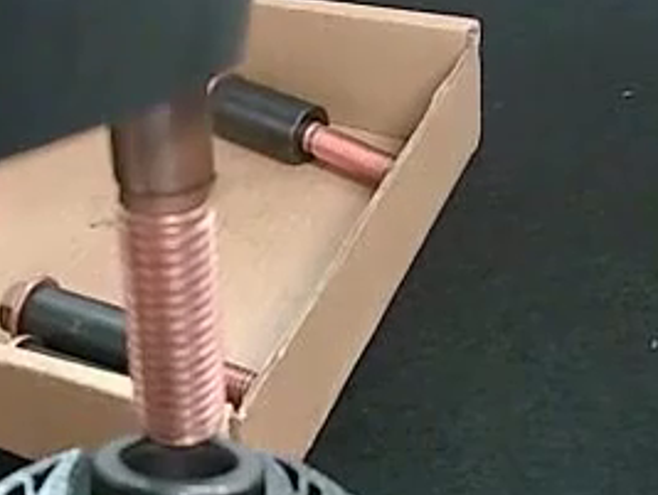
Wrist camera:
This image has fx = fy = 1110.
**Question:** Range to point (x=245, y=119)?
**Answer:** about 34.9 centimeters

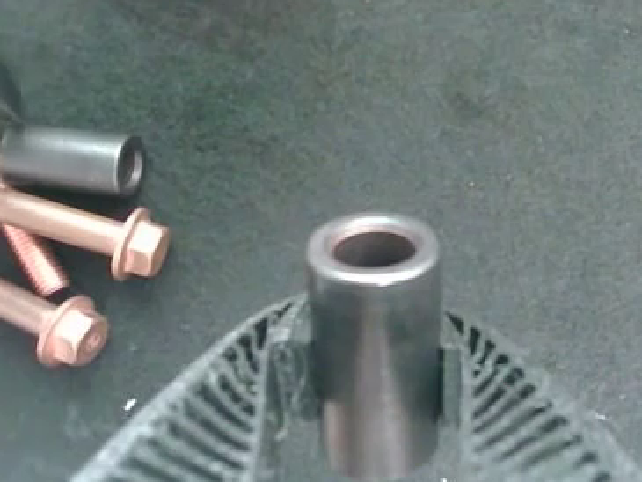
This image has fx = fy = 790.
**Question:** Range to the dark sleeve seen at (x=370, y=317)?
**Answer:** about 11.4 centimeters

